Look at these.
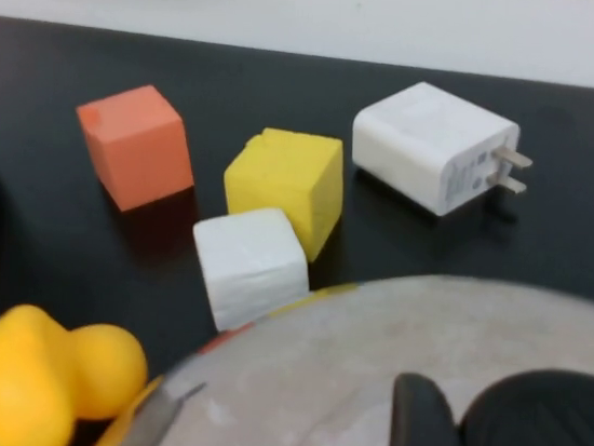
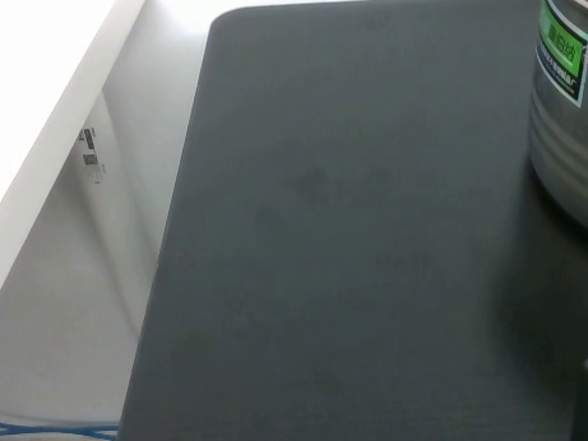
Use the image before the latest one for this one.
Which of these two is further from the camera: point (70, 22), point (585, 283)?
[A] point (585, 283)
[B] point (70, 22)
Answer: B
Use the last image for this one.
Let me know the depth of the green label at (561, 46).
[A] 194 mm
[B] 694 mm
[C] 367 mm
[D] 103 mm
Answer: C
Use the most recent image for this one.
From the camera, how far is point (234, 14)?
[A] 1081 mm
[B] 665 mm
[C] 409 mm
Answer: B
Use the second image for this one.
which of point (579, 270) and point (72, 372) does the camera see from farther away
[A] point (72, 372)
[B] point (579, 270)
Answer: A
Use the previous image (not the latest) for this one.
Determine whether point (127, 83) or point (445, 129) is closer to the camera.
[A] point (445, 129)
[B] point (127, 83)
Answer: A
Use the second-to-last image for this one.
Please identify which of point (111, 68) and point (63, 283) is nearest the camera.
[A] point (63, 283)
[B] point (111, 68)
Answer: A
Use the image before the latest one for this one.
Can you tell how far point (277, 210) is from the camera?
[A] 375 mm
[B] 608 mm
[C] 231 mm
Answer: C
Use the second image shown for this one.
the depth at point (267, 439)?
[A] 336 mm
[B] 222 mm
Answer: A
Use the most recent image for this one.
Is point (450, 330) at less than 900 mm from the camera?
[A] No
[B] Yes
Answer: B
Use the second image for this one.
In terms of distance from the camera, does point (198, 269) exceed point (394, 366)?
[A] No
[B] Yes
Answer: B
